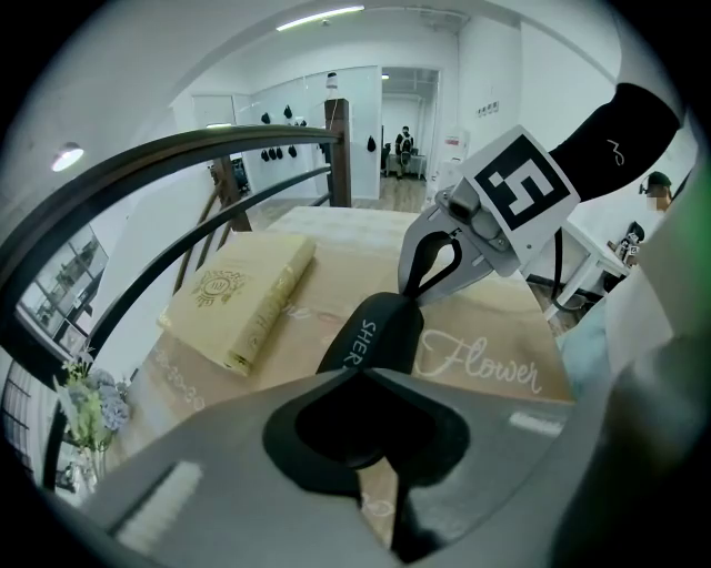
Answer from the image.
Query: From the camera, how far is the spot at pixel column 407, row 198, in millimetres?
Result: 3104
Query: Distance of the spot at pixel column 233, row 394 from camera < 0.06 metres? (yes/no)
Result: no
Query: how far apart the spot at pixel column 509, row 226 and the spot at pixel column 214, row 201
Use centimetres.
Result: 236.6
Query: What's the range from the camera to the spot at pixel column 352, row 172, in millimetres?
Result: 2722
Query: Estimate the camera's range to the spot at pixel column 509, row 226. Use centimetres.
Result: 9.3
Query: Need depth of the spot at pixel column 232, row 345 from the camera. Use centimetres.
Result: 12.7
